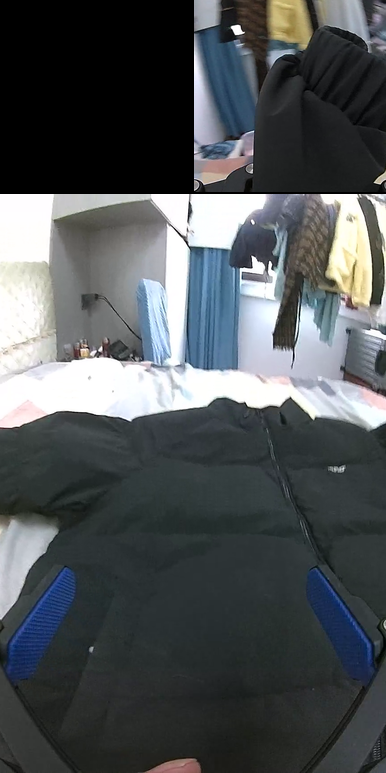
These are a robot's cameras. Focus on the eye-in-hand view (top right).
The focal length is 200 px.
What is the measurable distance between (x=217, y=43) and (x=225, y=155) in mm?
1259

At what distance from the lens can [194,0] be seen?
166.5cm

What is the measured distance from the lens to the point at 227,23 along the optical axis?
5.077 ft

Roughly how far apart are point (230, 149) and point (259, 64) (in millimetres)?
583

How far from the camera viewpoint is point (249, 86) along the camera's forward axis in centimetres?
210.1

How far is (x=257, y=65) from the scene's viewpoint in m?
1.323

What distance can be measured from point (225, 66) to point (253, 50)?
41.51 inches

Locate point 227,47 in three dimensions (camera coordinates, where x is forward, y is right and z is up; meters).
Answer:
(1.933, -0.637, 0.481)

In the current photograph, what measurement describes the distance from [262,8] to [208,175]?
902 mm

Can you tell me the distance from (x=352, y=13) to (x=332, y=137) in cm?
121.5

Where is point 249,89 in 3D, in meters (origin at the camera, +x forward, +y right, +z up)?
(2.102, -0.429, 0.066)

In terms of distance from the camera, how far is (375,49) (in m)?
1.623

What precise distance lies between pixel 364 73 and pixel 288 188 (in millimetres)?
52

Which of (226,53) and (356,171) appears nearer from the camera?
(356,171)

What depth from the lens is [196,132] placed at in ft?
4.869

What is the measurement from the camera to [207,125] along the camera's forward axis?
5.711ft

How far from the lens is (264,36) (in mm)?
1070

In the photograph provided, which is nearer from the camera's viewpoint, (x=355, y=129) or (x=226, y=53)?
(x=355, y=129)

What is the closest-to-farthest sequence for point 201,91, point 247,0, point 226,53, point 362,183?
point 362,183, point 247,0, point 201,91, point 226,53

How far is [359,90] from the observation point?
3.07 inches

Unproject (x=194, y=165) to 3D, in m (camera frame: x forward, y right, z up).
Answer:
(0.877, -0.471, -0.352)

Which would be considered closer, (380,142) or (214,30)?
(380,142)

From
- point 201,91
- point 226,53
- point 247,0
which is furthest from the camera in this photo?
point 226,53
